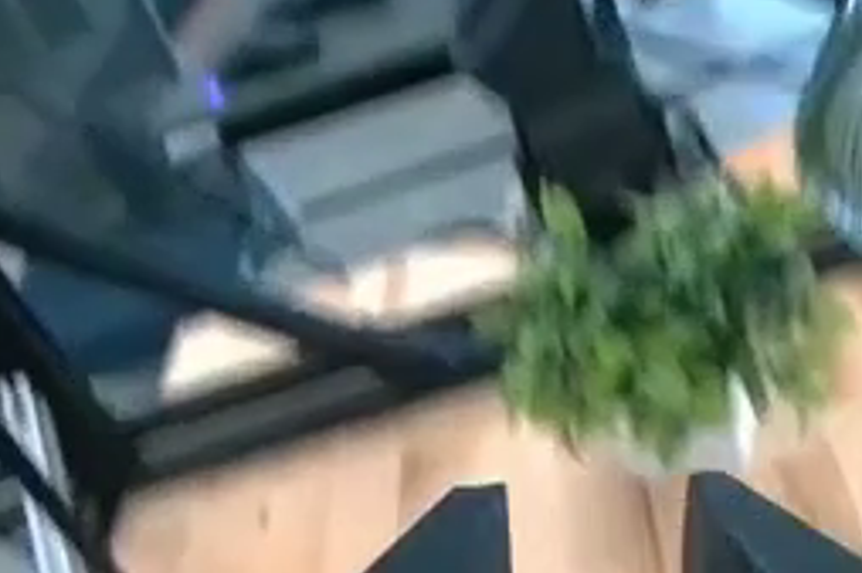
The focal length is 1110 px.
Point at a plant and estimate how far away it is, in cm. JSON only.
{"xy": [670, 313], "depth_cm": 46.6}
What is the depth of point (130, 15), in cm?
201.8
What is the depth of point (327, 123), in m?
1.036
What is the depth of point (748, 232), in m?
0.494
